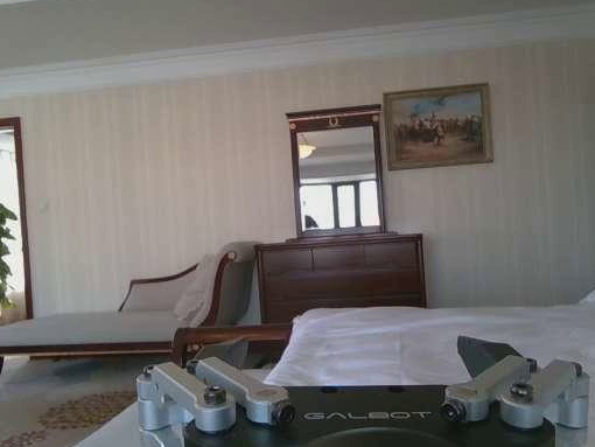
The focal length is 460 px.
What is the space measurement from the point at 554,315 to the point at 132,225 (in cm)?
336.3

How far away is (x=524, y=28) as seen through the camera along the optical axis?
3.42 m

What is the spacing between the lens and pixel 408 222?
354.3cm

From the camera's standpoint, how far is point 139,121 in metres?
3.92

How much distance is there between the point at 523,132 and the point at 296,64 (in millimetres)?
1835

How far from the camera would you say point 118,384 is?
3090mm

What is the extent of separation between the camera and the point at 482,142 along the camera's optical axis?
345.1 cm

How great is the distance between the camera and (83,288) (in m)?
3.97

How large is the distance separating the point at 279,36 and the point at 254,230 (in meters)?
1.53

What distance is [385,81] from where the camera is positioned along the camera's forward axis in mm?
3594

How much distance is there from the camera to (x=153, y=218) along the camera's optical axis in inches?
152.96

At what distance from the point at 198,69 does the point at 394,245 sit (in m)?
2.16

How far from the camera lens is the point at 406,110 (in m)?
3.55

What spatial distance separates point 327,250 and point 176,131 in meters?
1.67

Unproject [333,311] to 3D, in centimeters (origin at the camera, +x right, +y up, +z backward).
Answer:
(13.1, -32.2, -167.2)

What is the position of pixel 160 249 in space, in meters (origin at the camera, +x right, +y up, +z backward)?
(-1.129, -0.217, -3.872)

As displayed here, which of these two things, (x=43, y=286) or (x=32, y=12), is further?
(x=43, y=286)

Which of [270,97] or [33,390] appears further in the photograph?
[270,97]

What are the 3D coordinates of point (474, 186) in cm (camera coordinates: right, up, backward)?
(135.7, 28.6, -346.2)

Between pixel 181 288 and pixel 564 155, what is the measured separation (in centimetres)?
311.9
